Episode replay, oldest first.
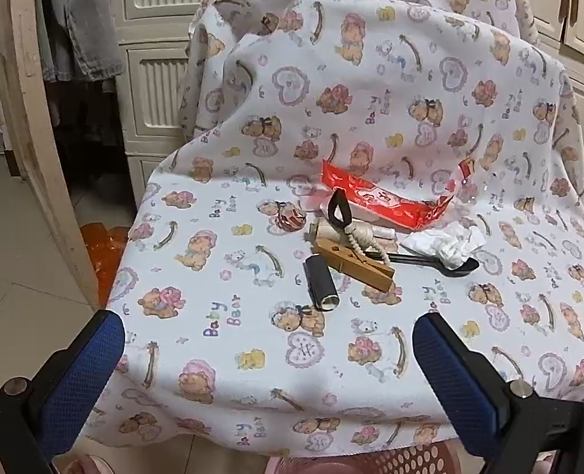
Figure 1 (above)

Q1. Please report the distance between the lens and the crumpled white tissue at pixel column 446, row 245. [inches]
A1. 11.5

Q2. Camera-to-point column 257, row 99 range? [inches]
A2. 11.1

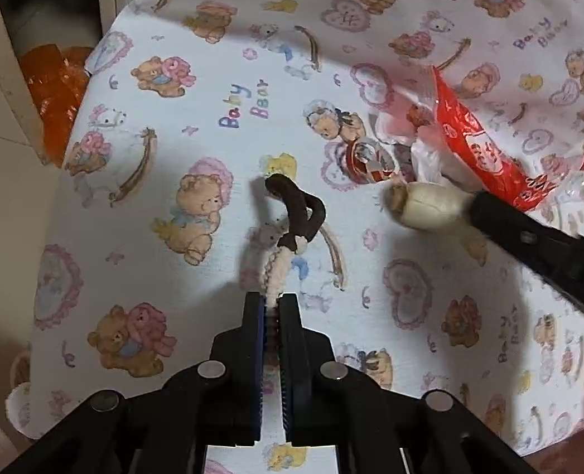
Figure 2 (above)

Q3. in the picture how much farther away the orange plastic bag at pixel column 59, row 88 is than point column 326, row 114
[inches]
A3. 9.9

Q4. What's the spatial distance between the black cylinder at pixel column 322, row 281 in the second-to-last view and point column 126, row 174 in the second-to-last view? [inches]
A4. 43.5

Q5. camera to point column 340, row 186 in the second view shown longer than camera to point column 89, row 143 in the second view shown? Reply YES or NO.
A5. YES.

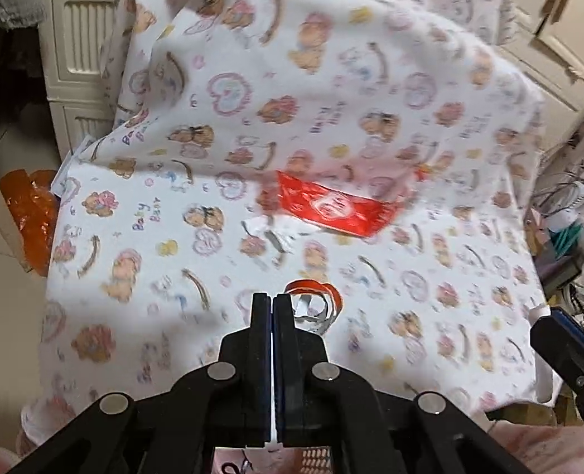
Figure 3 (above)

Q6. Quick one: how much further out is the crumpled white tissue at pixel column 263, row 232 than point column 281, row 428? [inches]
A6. 9.7

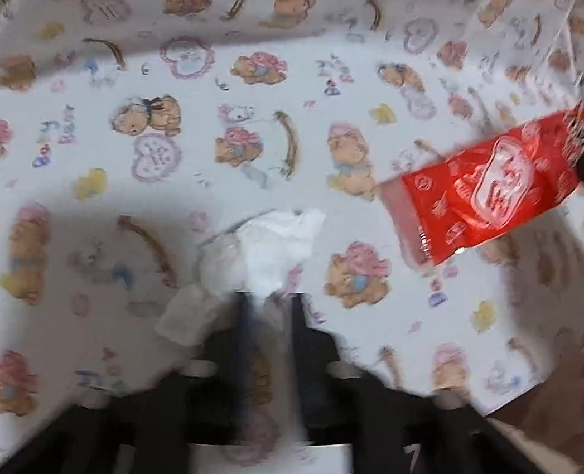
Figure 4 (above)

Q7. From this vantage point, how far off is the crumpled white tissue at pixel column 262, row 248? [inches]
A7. 5.6

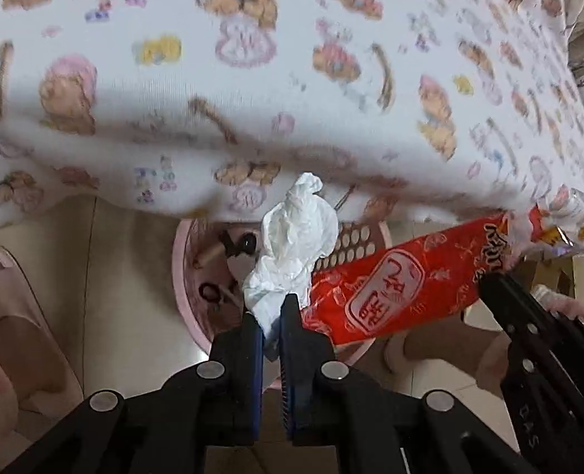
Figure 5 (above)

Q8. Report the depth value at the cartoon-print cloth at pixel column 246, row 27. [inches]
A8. 4.8

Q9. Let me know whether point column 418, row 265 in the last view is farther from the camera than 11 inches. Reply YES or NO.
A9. NO.

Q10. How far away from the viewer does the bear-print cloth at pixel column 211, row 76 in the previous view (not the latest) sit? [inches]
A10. 6.9

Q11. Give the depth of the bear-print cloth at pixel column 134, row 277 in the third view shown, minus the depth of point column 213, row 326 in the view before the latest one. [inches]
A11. 4.7

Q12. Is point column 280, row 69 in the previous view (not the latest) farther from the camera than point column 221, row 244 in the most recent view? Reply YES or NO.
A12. NO.

